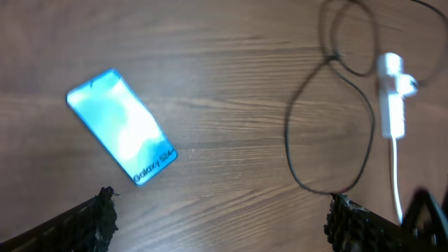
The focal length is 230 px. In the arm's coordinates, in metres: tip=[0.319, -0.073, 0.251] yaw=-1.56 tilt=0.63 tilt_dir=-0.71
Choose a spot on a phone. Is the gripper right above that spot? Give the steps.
Phone: at (120, 134)
Spot straight below the gripper: (146, 149)
Gap right in the picture ≈ -0.034 m
Gap up in the picture ≈ 0.020 m
Picture right, in the arm's axes = (cos(yaw), sin(yaw)) = (cos(-1.56), sin(-1.56)) = (0.011, -1.000)
Picture up, in the arm's axes = (-sin(yaw), cos(yaw)) = (1.000, 0.011)
Move = gap right × picture right + gap up × picture up = -0.034 × (0.011, -1.000) + 0.020 × (1.000, 0.011) = (0.020, 0.034) m
New position = tip + move = (0.319, -0.073) + (0.020, 0.034) = (0.339, -0.039) m
Length of the move = √(0.020² + 0.034²) = 0.039 m
Lined up (within 0.02 m)? 0.039 ≥ 0.02, so no
